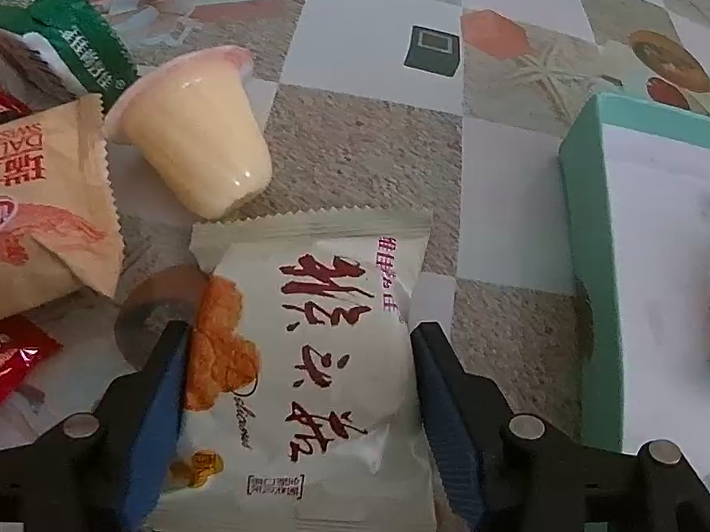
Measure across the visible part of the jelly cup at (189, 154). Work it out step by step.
Actual span ≈ 4.3 cm
Edge pixels: (172, 59), (201, 216)
Span in pixels = √((201 − 172)² + (216 − 59)²) = 160 px
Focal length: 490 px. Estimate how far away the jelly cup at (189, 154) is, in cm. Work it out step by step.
Depth = focal length × actual span / span in pixels = 490 × 4.3 / 160 = 13.2 cm
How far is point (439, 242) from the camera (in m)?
0.141
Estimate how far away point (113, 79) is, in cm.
15.4
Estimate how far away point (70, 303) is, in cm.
13.1
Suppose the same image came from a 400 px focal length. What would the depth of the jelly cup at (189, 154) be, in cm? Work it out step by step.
Depth = focal length × actual span / span in pixels = 400 × 4.3 / 160 = 10.8 cm
